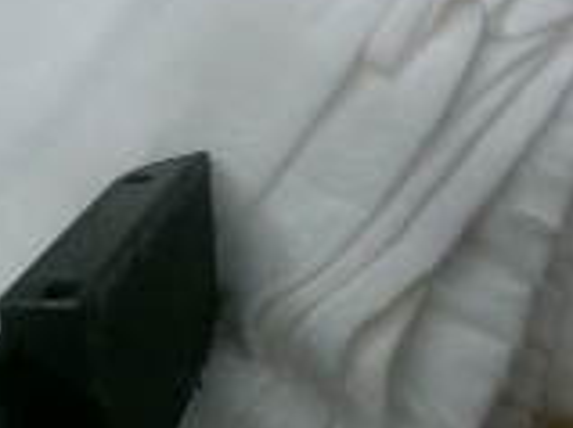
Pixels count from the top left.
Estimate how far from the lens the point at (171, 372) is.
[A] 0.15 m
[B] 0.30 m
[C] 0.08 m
C
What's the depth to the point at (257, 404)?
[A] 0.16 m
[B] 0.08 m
B
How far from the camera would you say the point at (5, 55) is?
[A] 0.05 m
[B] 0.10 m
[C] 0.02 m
B
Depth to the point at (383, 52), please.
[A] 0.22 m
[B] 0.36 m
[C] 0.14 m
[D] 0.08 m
D
